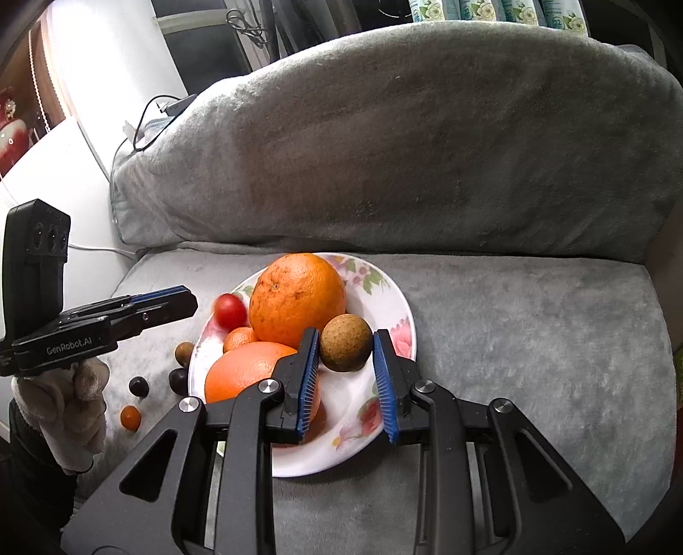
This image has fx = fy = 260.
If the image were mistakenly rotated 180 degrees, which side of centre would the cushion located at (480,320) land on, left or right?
left

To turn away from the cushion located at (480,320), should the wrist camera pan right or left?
left

